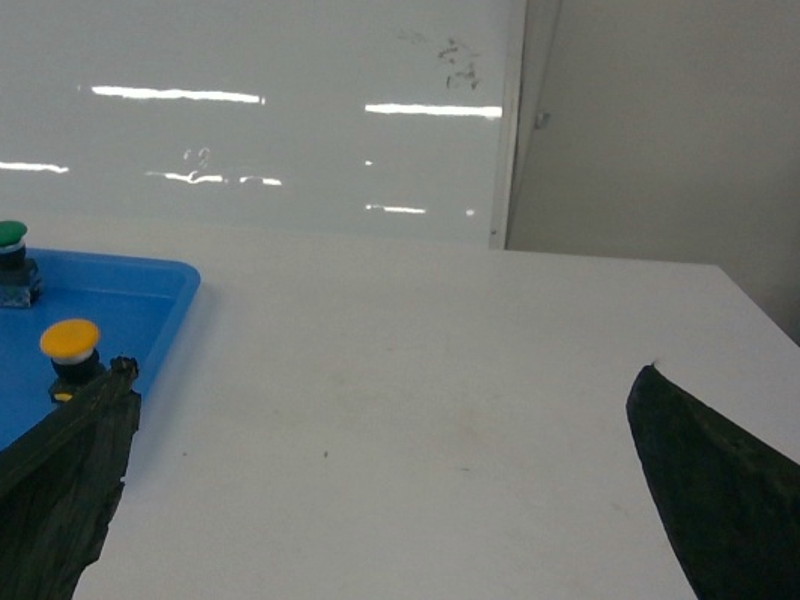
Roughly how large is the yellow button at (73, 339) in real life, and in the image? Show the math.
Actual span ≈ 3.8 cm
Opposite edges: (41, 339), (98, 339)
Apparent span = 98 - 41 = 57 px
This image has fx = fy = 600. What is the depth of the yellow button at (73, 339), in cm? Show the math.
Depth = focal length · actual span / apparent span = 600 · 3.8 / 57 = 40.0 cm
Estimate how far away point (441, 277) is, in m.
0.666
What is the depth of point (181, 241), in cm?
69.3
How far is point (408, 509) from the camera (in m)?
0.409
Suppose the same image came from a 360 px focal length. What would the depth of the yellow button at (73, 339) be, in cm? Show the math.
Depth = focal length · actual span / apparent span = 360 · 3.8 / 57 = 24.0 cm
